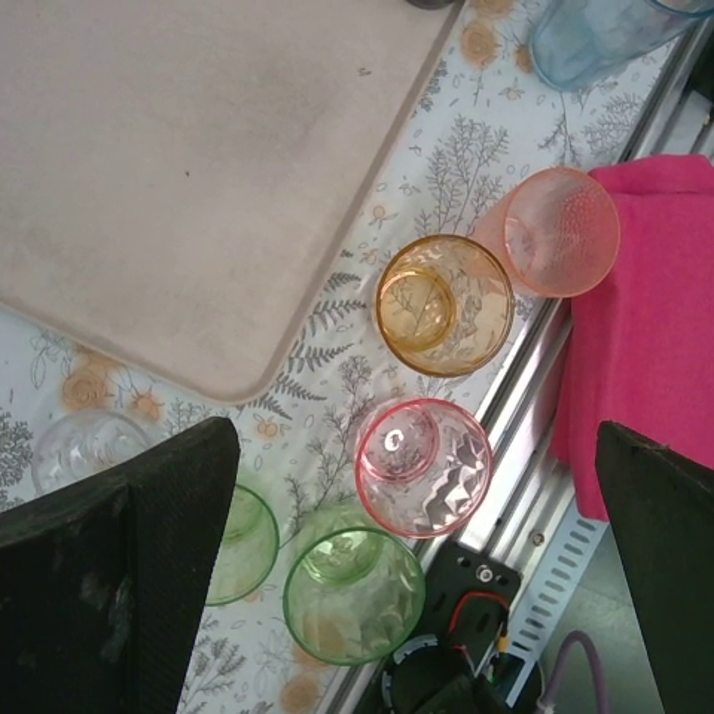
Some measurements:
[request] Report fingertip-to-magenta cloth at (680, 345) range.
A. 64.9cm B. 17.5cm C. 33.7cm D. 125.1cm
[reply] C
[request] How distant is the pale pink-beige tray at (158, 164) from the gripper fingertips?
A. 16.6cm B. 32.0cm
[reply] B
